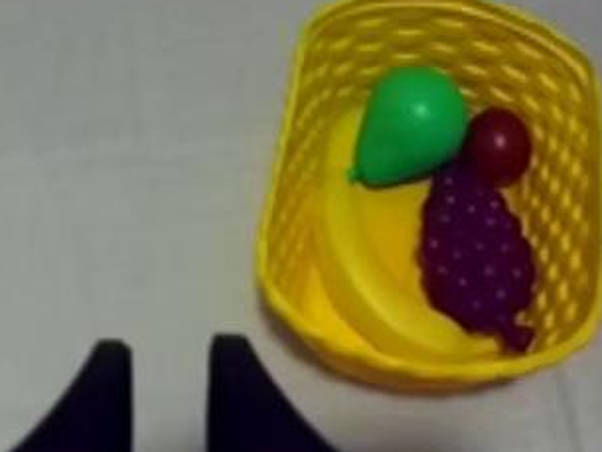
| measured depth of the yellow basket located at (437, 6) | 43.3 centimetres |
| point (379, 393) depth value | 43.6 centimetres |
| estimated 3D distance, the yellow basket located at (437, 6) to point (445, 360) | 20.3 centimetres |
| point (210, 74) depth value | 51.7 centimetres |
| point (89, 64) distance from viewpoint | 51.7 centimetres |
| measured depth of point (147, 220) | 47.3 centimetres |
